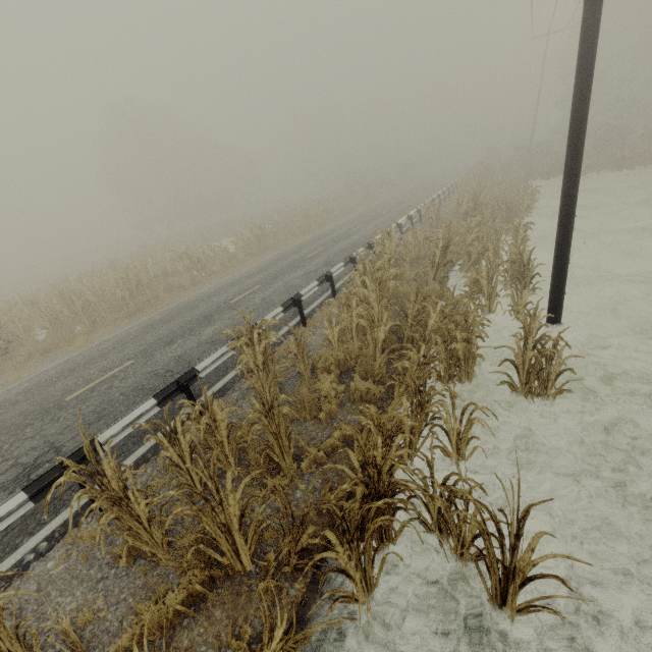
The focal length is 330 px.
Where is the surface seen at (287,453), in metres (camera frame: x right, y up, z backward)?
(-0.56, -1.88, -4.80)

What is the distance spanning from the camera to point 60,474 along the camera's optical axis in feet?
15.2

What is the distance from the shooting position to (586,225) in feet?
50.9

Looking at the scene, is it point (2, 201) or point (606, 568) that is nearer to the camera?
point (606, 568)

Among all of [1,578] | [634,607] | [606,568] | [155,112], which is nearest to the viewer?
[634,607]

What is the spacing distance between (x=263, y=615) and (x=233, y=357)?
19.3 ft

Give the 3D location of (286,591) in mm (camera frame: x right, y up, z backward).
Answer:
(-430, -2913, -3578)

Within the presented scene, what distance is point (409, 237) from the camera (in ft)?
41.6

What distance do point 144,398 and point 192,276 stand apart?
12.3 meters

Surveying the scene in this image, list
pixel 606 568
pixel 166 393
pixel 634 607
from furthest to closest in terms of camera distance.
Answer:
1. pixel 166 393
2. pixel 606 568
3. pixel 634 607

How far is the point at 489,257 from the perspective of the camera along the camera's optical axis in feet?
36.2

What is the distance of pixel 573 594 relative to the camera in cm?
340

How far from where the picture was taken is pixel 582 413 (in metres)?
5.49

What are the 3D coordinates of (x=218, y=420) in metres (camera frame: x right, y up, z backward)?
(-1.52, -1.34, -4.62)

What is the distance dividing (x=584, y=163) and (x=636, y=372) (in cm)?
2616

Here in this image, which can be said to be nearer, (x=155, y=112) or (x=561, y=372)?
(x=561, y=372)

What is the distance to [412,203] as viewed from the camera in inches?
1084

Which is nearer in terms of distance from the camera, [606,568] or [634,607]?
[634,607]

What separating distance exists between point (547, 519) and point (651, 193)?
77.1ft

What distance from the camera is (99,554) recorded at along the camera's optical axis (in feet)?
14.1
